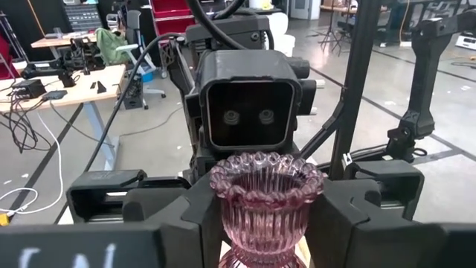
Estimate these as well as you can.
> How far is the pink cup at (x=265, y=197) from my fingertips (m)? No need to be exact.
0.03 metres
